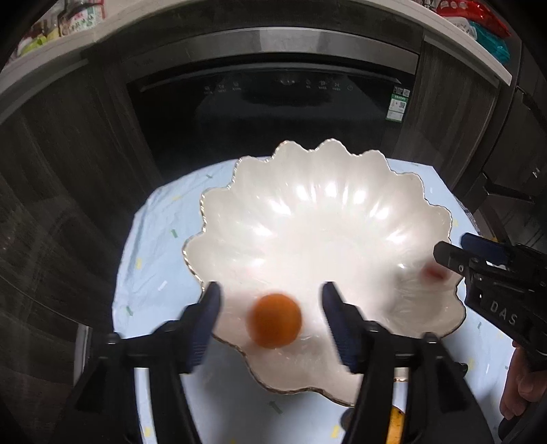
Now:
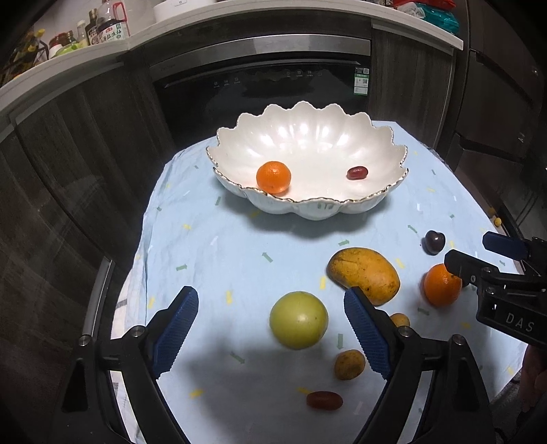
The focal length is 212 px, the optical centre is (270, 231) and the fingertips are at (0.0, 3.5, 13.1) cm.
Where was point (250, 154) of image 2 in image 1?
[253, 231]
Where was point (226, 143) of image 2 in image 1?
[217, 211]
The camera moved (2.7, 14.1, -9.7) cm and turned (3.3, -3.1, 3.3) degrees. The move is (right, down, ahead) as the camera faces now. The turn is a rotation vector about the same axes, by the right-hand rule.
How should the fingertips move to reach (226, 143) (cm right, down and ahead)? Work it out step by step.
Match in image 1: (217, 211)
Lens distortion: too large to triangulate
Depth ≈ 30.5 cm
Right of the camera ≈ -6.9 cm
Down from the camera ≈ -13.8 cm
From the fingertips = (right, down, depth) − fingertips = (-6.9, -13.8, 30.5) − (0.0, 3.5, 13.1) = (-6.9, -17.3, 17.4) cm
Between the fingers? no
